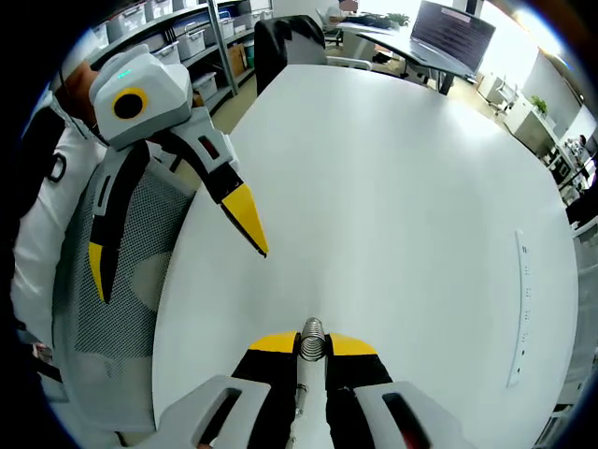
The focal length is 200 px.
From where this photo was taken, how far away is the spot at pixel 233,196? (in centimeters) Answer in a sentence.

The spot at pixel 233,196 appears at a camera distance of 11.9 cm.

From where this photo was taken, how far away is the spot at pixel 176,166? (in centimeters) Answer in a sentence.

The spot at pixel 176,166 appears at a camera distance of 121.6 cm.

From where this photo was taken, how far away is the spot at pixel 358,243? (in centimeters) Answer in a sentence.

The spot at pixel 358,243 appears at a camera distance of 22.8 cm.

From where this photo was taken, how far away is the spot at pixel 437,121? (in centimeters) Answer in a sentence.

The spot at pixel 437,121 appears at a camera distance of 31.7 cm.

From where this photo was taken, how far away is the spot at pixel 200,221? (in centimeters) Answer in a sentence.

The spot at pixel 200,221 appears at a camera distance of 24.6 cm.

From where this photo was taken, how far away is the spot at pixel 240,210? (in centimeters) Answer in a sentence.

The spot at pixel 240,210 appears at a camera distance of 12.1 cm.

